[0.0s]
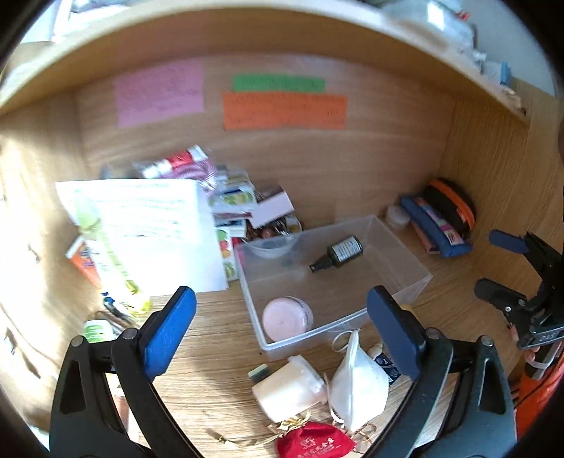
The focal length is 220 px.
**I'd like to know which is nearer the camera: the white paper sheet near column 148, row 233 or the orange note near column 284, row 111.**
the white paper sheet

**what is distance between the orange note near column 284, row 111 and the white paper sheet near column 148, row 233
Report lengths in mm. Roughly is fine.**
265 mm

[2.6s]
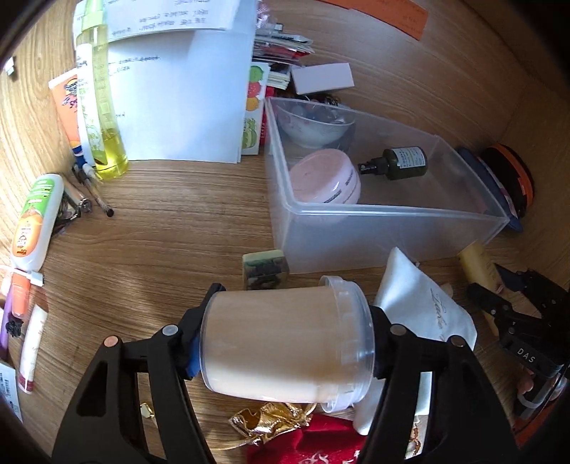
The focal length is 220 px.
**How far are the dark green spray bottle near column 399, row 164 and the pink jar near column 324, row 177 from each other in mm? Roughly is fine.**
143 mm

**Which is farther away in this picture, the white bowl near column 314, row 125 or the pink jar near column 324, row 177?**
the white bowl

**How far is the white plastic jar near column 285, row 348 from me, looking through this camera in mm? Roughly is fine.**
71 mm

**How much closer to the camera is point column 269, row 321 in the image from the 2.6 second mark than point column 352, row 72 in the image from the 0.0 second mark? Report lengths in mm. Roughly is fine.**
199 mm

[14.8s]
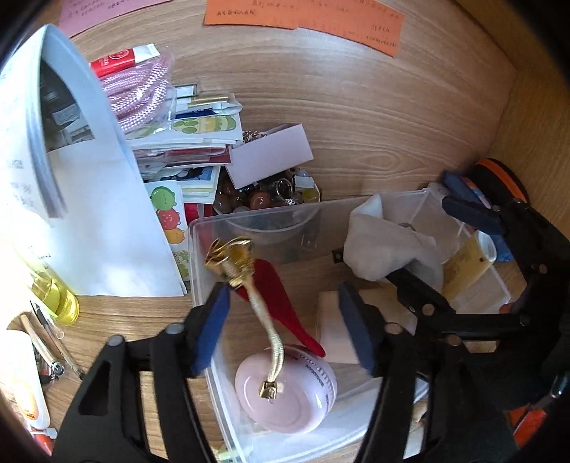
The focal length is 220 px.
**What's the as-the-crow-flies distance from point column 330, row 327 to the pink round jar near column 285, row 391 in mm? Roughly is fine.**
50 mm

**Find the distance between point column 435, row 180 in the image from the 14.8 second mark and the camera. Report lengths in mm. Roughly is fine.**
337 mm

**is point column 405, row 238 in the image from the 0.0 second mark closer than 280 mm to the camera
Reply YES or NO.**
NO

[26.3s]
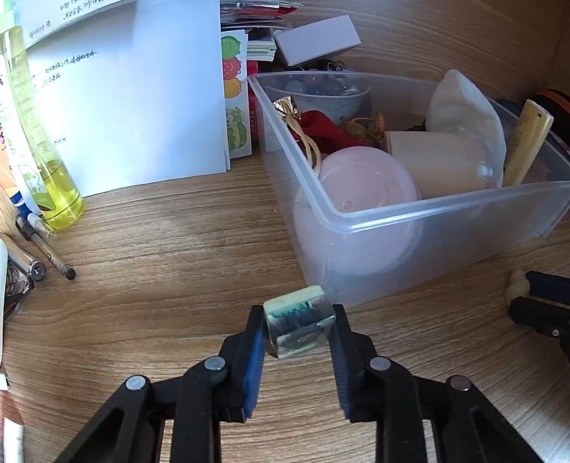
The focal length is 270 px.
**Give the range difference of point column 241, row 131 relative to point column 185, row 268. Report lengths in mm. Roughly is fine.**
53 mm

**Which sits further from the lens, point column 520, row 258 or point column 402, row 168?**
point column 520, row 258

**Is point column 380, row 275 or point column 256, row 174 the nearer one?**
point column 380, row 275

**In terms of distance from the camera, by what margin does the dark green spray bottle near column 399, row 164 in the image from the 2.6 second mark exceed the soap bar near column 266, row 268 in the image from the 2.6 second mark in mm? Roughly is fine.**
103 mm

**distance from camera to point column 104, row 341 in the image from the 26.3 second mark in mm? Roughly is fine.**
114 mm

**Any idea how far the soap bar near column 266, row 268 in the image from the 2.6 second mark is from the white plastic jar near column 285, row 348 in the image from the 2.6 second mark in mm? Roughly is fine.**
59 mm

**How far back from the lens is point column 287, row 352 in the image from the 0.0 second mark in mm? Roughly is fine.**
236 mm

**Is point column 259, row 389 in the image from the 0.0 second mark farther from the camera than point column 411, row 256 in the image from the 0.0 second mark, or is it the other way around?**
point column 411, row 256 in the image from the 0.0 second mark

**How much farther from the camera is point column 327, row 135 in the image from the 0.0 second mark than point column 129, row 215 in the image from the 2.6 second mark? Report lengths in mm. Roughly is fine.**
185 mm

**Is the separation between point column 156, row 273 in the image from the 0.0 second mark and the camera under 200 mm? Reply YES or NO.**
NO

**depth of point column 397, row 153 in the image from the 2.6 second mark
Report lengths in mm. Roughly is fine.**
228 mm

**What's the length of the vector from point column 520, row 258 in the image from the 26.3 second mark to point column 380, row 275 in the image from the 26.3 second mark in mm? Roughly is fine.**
156 mm

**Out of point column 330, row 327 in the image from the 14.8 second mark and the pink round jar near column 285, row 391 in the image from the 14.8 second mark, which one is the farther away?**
point column 330, row 327 in the image from the 14.8 second mark

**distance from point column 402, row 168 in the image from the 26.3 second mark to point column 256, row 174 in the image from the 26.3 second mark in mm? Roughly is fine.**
125 mm

